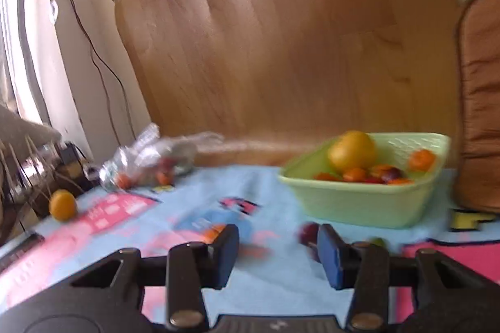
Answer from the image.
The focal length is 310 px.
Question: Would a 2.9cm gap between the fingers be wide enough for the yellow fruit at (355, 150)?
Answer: No

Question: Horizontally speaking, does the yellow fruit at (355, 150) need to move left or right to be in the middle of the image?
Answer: left

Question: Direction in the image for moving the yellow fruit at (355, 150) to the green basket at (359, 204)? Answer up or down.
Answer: down

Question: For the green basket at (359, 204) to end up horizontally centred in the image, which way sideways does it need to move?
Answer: left

